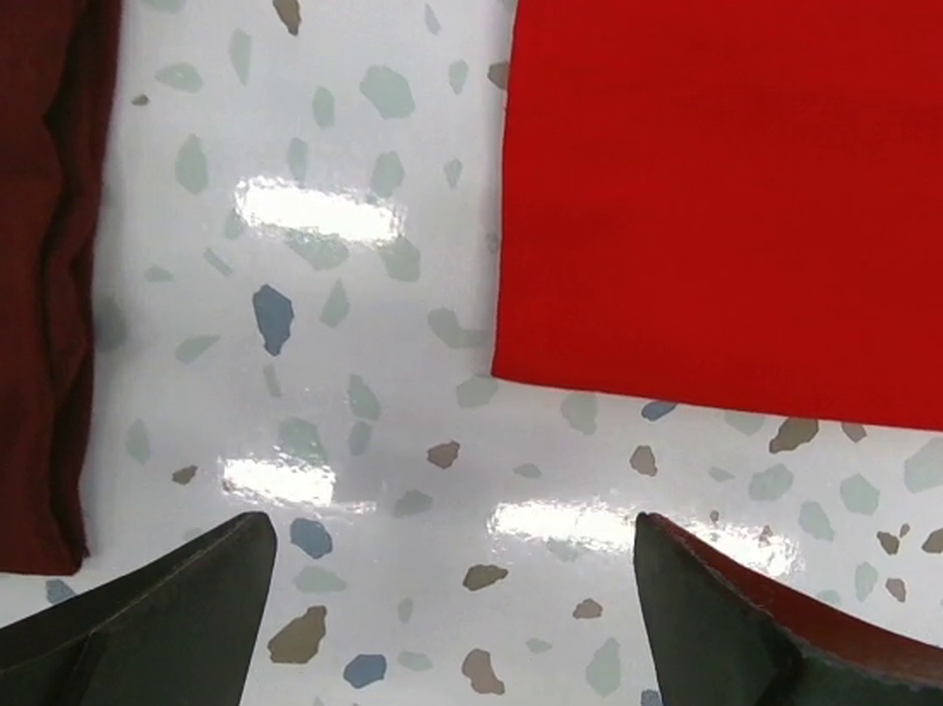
Seen from the wrist camera, the red cloth @ 763,196 is offset from the fingertips by 96 mm to the right.
Along where the gripper points, the separation between its tips and the red cloth @ 763,196 is 109 mm.
